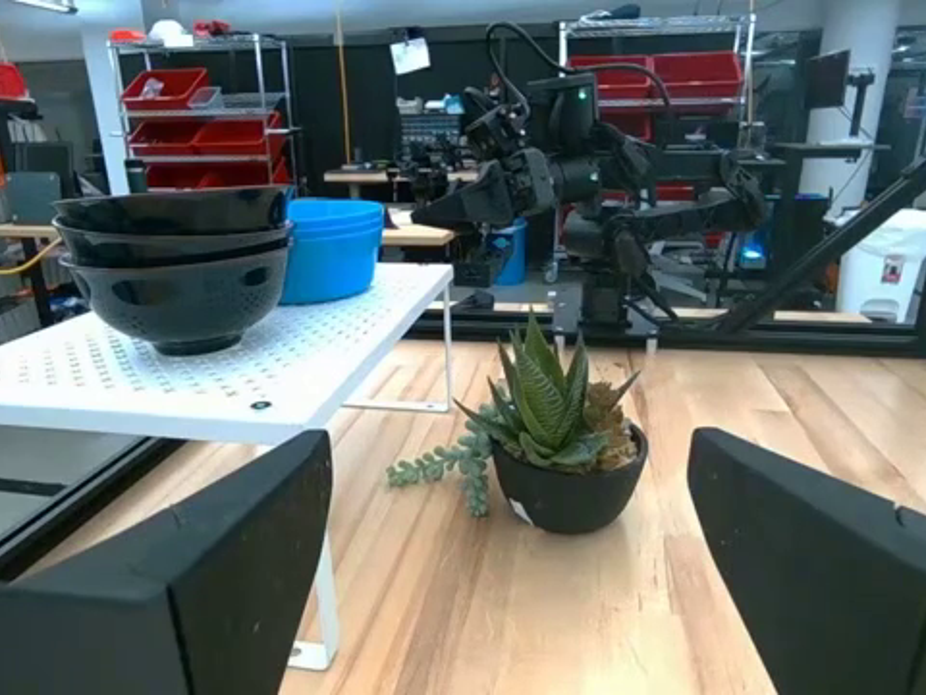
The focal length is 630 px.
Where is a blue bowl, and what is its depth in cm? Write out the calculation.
Position in the image: (332, 261)
Endpoints: (326, 236), (337, 297)
Size in pixels = sqrt((337 - 326)**2 + (297 - 236)**2) = 62 px
Real size ~ 4.5 cm
Depth = focal length * real size / size in pixels = 630 * 4.5 / 62 = 45.7 cm
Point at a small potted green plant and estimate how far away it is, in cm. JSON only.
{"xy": [564, 444], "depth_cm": 37.9}
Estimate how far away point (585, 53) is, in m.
4.265
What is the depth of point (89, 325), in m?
0.398
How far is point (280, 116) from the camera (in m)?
4.504
